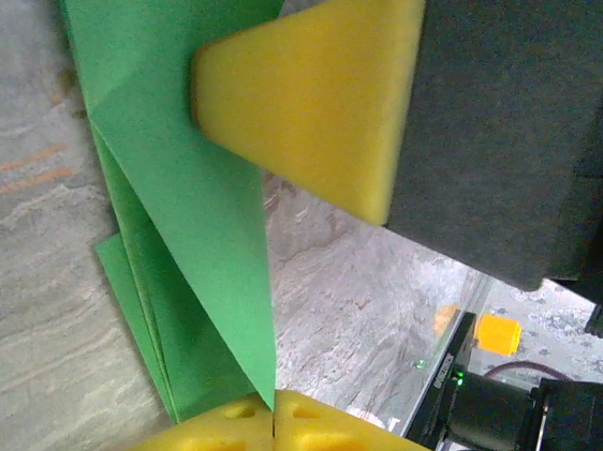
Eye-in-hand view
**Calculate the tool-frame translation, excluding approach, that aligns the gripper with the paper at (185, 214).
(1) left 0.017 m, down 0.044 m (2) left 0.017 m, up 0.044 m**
2

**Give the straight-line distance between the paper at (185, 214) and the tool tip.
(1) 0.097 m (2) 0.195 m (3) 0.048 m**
3

